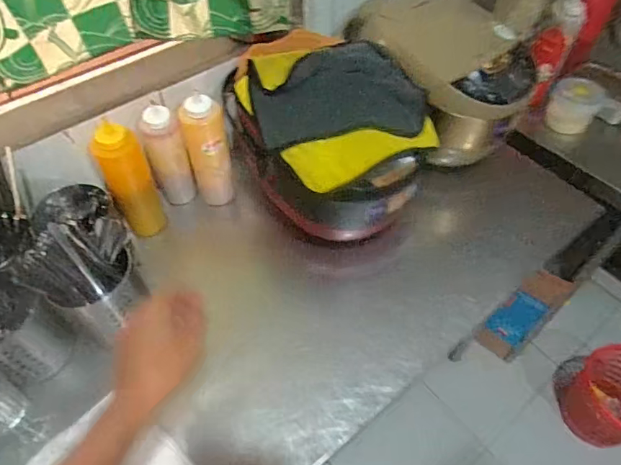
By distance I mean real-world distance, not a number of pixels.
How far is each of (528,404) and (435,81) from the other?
1.138 meters

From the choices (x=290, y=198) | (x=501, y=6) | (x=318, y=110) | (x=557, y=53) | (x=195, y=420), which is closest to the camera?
(x=195, y=420)

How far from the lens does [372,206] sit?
2.404ft

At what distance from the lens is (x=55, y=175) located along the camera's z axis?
0.764 m

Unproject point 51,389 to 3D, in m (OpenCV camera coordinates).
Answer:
(-0.386, 0.235, 0.689)

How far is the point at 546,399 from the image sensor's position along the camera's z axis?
146.3 cm

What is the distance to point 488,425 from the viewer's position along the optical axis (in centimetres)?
144.7

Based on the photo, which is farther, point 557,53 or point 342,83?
point 557,53

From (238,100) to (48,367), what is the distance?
1.625 ft

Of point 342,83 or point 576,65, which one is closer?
point 342,83

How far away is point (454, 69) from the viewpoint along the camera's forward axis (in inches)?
30.84

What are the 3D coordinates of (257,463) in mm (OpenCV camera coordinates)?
(-72, 316, 629)

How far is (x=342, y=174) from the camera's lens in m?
0.670

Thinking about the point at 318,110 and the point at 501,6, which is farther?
the point at 501,6

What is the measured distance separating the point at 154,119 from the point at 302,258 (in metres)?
0.423

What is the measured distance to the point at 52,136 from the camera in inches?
29.49

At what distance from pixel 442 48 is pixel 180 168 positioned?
50.6cm

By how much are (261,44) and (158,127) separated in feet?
0.768

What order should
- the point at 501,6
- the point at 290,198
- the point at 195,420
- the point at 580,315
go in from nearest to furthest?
the point at 195,420
the point at 290,198
the point at 501,6
the point at 580,315

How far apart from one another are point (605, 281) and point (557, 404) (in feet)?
1.374

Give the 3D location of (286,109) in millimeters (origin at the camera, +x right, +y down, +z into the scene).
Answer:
(-37, -192, 716)

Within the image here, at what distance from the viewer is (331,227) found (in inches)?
33.95

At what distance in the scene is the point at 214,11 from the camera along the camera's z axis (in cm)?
77.5
